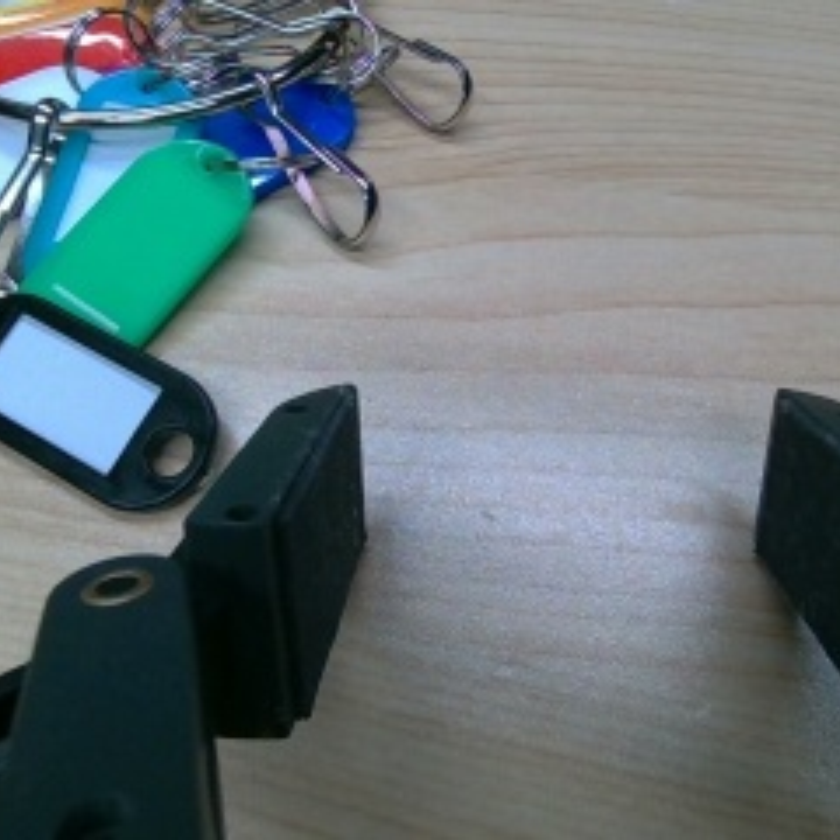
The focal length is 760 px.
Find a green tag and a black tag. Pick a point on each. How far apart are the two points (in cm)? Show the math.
Green tag: pixel (127, 267), depth: about 12.1 cm
Black tag: pixel (71, 393), depth: about 11.2 cm
Offset across the image: about 2.1 cm
Depth offset = 12.1 - 11.2 = 0.9 cm
Total distance = sqrt(offset across the image^2 + depth offset^2) = sqrt(2.1^2 + 0.9^2) = 2.3 cm
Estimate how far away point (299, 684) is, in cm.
7.2
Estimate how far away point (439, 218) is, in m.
0.136
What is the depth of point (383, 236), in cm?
13.4
